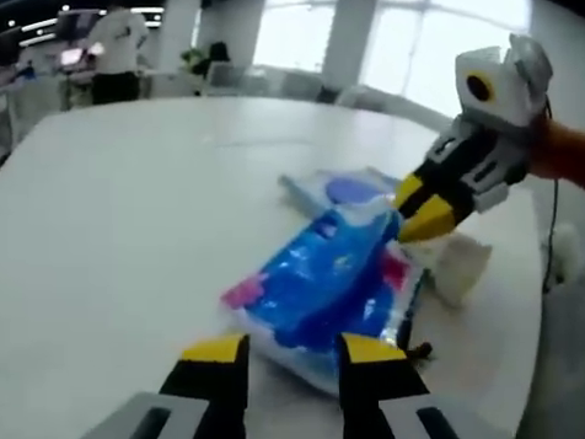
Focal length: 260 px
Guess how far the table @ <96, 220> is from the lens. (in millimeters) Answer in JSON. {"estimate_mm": 216}
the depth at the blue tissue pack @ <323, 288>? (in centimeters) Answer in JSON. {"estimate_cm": 15.2}
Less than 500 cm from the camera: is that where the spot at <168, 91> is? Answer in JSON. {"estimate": true}
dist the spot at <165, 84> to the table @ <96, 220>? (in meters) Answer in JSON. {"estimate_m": 2.925}
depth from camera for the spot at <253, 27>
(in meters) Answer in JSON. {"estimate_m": 3.861}
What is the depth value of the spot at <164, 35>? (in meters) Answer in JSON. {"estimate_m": 3.941}
